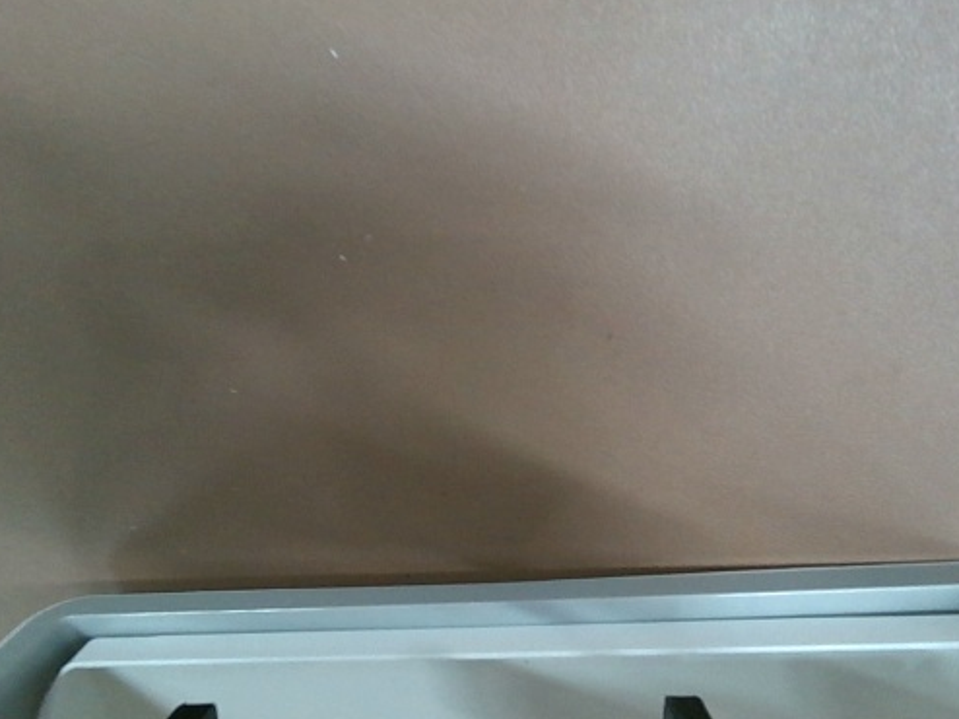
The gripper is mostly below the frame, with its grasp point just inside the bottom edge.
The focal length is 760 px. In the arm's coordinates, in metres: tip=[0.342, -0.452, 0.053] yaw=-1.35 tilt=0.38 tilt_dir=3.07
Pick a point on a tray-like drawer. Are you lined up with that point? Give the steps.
Tray-like drawer: at (525, 597)
Going straight down, the gripper lands at: (481, 552)
Gap right in the image ~ 0.014 m
Gap up in the image ~ -0.006 m
Image right, in the arm's axes = (cos(yaw), sin(yaw)) = (cos(-1.35), sin(-1.35)) = (0.219, -0.976)
Image up, in the arm's axes = (-sin(yaw), cos(yaw)) = (0.976, 0.219)
Move = gap right * image right + gap up * image up = 0.014 * (0.219, -0.976) + (-0.006) * (0.976, 0.219) = (-0.003, -0.015) m
New position = tip + move = (0.342, -0.452) + (-0.003, -0.015) = (0.339, -0.467) m
Length of the move = sqrt((-0.003)**2 + (-0.015)**2) = 0.015 m
Lined up (within 0.02 m)? 0.015 < 0.02, so yes
